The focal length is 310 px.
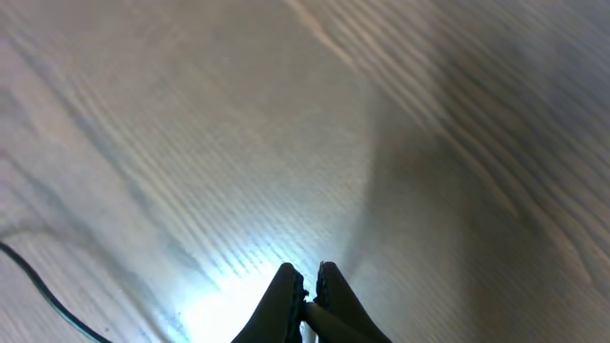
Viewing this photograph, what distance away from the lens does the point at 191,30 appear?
10.20 inches

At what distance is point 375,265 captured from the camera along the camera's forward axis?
0.723 feet

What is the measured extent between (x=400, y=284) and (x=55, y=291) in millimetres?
269

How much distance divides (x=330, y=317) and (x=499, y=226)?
0.198 metres

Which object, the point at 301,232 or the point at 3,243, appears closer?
the point at 301,232

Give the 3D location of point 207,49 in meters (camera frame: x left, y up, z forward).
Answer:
(0.083, 0.102, 0.255)

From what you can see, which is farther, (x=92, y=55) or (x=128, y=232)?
(x=92, y=55)

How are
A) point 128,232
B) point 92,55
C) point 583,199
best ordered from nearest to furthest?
point 583,199 → point 128,232 → point 92,55

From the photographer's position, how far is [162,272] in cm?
23.7

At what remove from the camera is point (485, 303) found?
0.685 ft

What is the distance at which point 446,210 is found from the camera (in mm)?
219

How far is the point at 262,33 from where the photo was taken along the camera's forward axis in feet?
0.824

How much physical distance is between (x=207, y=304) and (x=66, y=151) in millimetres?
175

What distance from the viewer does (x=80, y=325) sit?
0.239 meters

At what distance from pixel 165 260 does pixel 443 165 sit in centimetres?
22.1

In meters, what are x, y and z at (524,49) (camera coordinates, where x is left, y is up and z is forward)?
(-0.161, 0.091, 0.226)

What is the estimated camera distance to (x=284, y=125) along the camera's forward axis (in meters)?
0.240
